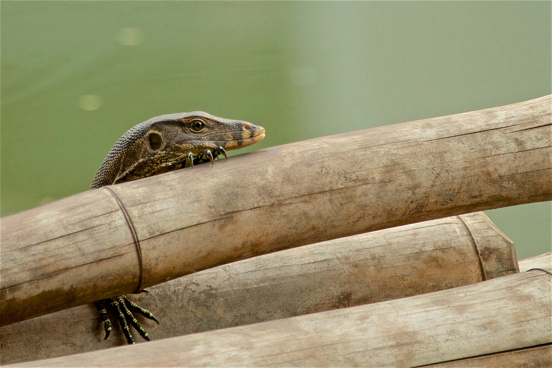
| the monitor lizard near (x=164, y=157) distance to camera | 50.9 cm |
